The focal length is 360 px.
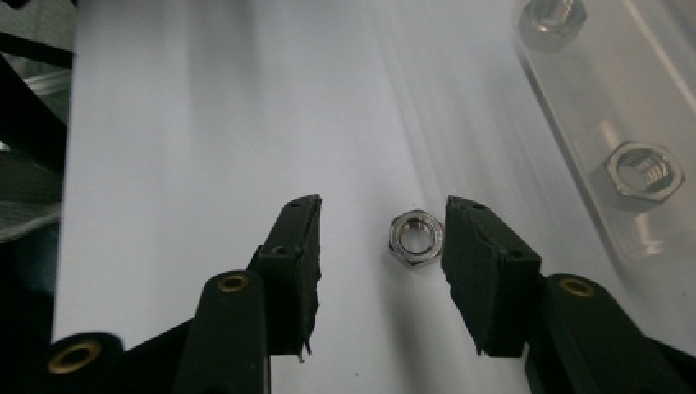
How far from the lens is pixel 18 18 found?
114.7 centimetres

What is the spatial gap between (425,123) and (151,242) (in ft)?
0.478

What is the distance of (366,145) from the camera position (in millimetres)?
175

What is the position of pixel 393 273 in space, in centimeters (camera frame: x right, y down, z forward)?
(2.0, 3.3, 15.3)

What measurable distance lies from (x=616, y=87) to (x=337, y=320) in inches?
6.61

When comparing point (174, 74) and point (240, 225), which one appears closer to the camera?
point (240, 225)

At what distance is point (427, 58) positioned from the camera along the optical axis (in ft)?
0.617

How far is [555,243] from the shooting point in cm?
14.8

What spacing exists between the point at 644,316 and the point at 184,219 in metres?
0.200

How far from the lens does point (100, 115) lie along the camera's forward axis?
0.204 metres

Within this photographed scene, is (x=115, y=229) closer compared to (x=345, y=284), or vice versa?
(x=345, y=284)

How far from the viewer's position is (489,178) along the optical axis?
0.529ft

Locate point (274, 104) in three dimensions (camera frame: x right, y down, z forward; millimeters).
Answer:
(-39, -50, 191)

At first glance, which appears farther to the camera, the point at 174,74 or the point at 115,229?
the point at 174,74

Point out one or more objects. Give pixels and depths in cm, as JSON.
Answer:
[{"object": "small steel hex nut", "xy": [414, 238], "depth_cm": 15.3}]

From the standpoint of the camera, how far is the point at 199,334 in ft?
0.185

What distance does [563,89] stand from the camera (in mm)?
171
